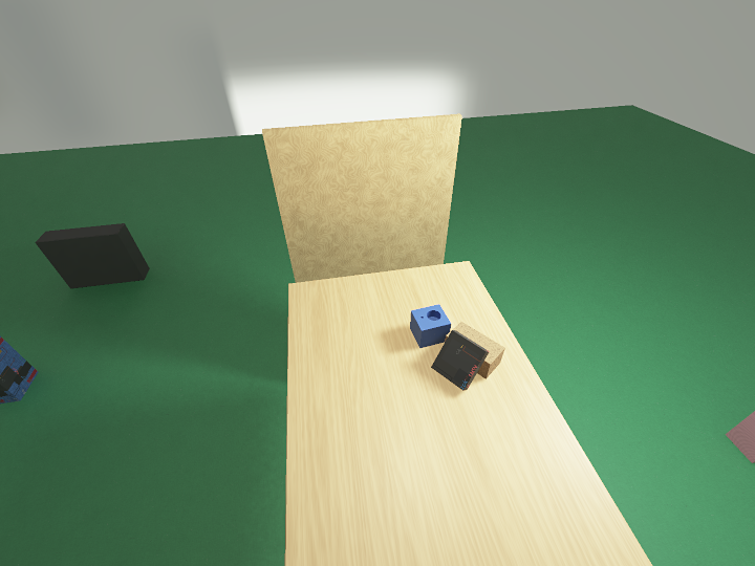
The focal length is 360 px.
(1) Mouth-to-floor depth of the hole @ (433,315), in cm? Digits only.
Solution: 2.3
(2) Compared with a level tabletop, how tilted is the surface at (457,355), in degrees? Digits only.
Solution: 47
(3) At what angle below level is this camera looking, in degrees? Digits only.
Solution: 41
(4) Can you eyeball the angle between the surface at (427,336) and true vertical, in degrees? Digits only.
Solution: 0
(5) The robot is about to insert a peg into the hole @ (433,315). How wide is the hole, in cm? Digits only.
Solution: 3.5
